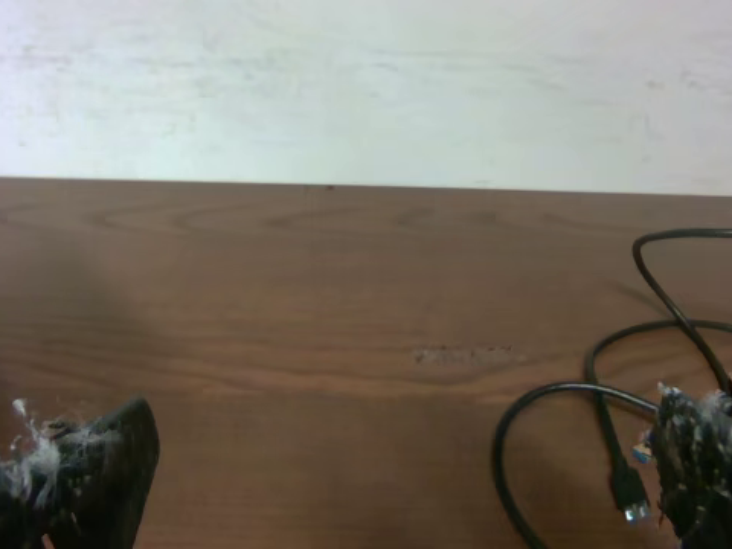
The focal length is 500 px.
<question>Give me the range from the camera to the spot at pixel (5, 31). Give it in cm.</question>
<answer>56.3 centimeters</answer>
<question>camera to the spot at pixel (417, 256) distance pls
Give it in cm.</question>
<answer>48.3 centimeters</answer>
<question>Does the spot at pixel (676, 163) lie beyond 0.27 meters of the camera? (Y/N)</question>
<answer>Y</answer>
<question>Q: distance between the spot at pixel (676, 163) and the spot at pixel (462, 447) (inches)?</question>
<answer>19.9 inches</answer>
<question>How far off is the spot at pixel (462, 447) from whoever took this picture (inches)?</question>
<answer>11.7 inches</answer>
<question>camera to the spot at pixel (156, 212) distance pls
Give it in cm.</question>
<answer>56.5 centimeters</answer>
